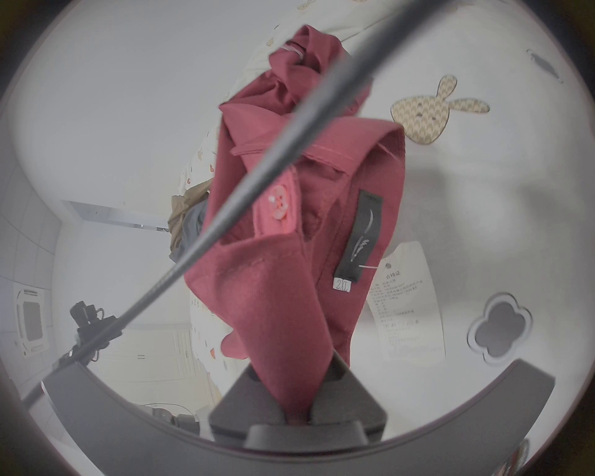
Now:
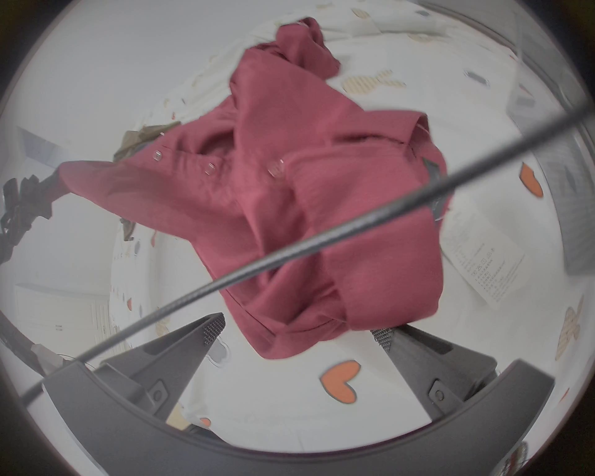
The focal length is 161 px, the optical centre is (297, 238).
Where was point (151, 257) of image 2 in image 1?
[226, 325]
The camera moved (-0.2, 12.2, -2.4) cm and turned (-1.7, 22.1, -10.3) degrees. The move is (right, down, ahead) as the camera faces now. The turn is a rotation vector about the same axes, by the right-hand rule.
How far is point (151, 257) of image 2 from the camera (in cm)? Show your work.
In image 1: (226, 325)
Lens distortion: too large to triangulate
Depth ≈ 28.9 cm
